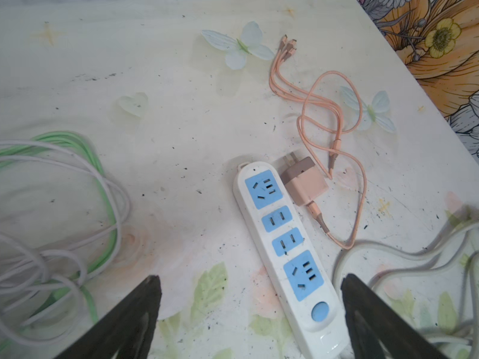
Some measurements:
Input: In a coordinate system for this image where y increases upward, would the white power strip seen at 286,248 get a lower y value than the pink plug seen at 306,185?
Output: Yes
Input: If this picture were rotated 90 degrees clockwise, which of the white power strip seen at 286,248 or the pink plug seen at 306,185 would be further left?
Output: The white power strip
